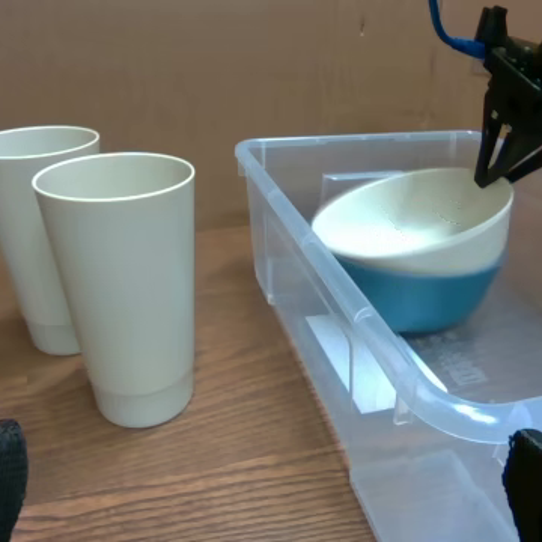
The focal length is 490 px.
the blue bowl at (423, 303) left-right relation to gripper = right
fingertips to the blue bowl at (423, 303) along approach axis = 26.1 cm
